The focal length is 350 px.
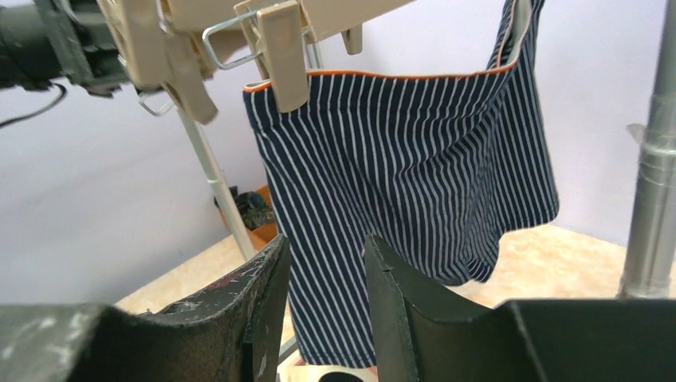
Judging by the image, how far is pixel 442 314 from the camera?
0.217 ft

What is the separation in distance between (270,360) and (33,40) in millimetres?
308

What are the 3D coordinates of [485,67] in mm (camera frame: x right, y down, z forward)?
(267, -230, 623)

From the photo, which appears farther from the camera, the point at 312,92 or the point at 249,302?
the point at 312,92

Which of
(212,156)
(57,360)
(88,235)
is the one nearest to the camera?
(57,360)

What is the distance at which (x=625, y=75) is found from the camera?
18.88 inches

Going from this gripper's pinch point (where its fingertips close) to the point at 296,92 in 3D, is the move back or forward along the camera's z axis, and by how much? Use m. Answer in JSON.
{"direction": "forward", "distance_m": 0.031}

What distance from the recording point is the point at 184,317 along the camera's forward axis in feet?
0.211

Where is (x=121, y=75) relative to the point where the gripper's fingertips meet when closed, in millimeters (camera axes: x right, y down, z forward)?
(-156, -108, 103)

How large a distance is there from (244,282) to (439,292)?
0.164 feet

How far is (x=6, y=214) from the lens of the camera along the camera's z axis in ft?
2.024

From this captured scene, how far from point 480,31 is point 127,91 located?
68.5 cm

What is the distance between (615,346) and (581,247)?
2.272 feet

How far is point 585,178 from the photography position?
58.1cm

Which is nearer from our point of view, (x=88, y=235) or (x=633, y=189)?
(x=633, y=189)

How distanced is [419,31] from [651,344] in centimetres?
75.2

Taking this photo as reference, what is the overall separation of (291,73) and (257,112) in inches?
1.05

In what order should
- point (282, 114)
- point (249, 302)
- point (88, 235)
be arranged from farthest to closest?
1. point (88, 235)
2. point (282, 114)
3. point (249, 302)

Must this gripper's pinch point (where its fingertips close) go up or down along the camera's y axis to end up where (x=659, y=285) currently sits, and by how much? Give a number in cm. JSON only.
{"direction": "down", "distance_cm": 3.6}

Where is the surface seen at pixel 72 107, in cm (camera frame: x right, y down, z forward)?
(-49.7, -16.0, 63.7)

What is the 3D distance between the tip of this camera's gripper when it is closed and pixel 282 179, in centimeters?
6.3

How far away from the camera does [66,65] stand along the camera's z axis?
0.783 feet

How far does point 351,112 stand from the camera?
193 millimetres

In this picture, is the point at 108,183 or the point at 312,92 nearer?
the point at 312,92

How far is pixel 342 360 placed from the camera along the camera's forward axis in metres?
0.249

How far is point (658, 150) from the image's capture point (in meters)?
0.175

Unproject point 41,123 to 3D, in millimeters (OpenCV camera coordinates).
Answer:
(-537, -126, 615)
